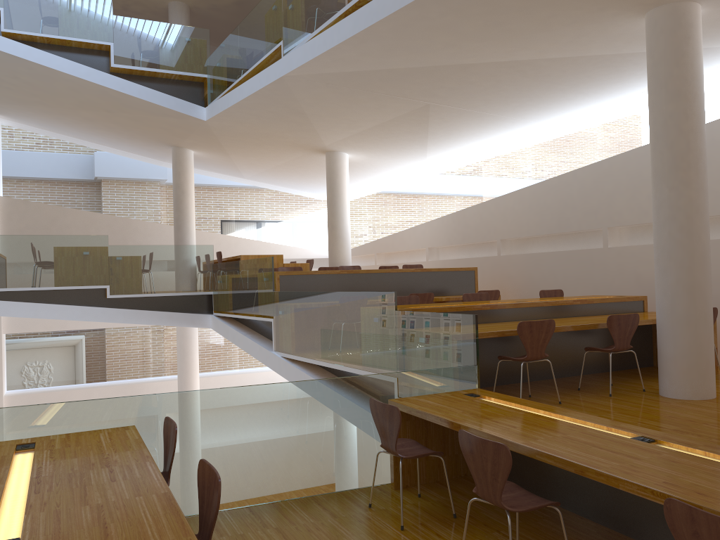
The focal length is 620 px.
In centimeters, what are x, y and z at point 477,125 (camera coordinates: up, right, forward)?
(214, 175, 925)

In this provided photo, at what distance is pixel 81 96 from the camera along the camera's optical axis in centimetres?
1036

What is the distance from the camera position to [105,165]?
14.0 meters

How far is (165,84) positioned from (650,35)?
300 inches

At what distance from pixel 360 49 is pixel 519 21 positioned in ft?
5.48

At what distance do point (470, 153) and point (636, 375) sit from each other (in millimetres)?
5674

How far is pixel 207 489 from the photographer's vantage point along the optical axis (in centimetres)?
254

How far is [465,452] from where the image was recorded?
2994mm

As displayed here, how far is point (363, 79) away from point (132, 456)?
561 centimetres

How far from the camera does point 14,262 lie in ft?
29.6

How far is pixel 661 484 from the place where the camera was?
241cm

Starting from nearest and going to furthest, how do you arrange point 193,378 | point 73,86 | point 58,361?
1. point 73,86
2. point 193,378
3. point 58,361

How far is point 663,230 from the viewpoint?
5.20 meters

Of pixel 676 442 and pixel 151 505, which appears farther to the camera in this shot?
pixel 676 442

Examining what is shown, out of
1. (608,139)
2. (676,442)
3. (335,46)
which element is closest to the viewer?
(676,442)

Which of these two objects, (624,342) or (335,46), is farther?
(335,46)

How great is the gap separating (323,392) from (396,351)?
1.51 m

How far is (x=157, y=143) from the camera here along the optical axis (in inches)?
500

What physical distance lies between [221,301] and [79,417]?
626 cm

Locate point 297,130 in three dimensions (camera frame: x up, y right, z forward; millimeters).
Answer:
(2296, -1035, 10257)

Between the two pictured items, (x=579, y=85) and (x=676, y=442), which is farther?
(x=579, y=85)

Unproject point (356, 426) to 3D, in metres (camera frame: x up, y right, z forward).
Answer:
(-1.07, -0.02, 4.27)

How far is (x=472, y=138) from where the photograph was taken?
32.7 ft
